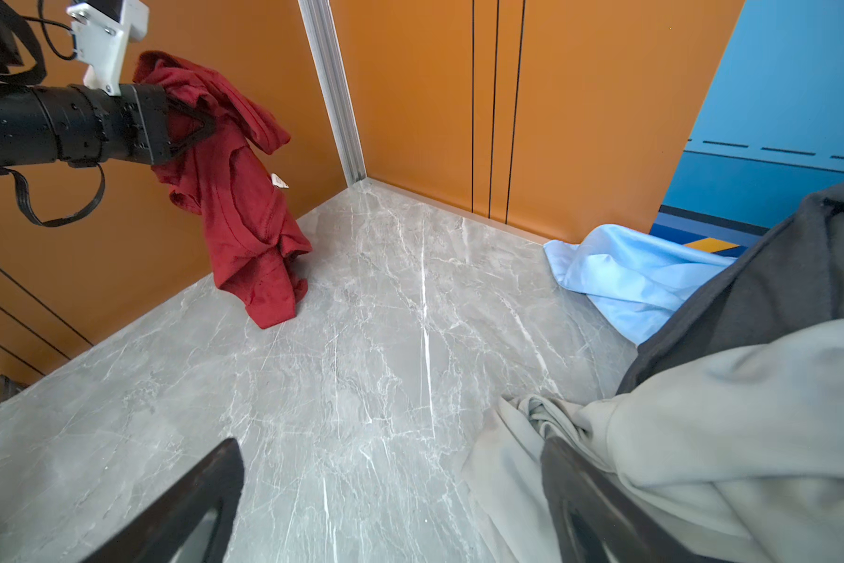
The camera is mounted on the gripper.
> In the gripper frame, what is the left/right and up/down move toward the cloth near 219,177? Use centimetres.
21.1 cm to the left, then 0.9 cm up
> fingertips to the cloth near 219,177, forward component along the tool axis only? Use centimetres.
approx. 34.3 cm
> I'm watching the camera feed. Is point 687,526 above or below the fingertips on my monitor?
below
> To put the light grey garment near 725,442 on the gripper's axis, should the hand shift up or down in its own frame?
down
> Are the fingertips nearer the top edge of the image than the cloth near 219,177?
no
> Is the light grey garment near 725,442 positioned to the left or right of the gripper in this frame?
right
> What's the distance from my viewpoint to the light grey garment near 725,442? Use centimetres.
approx. 17.6 cm
